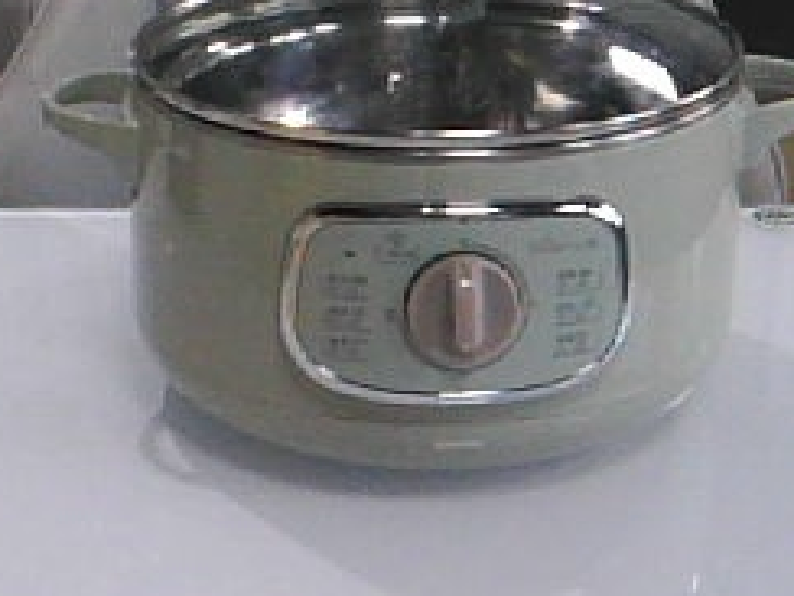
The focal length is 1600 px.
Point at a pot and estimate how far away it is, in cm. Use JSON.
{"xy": [434, 200], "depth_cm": 53.5}
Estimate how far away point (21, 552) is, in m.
0.569
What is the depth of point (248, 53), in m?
0.664
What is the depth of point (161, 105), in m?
0.579
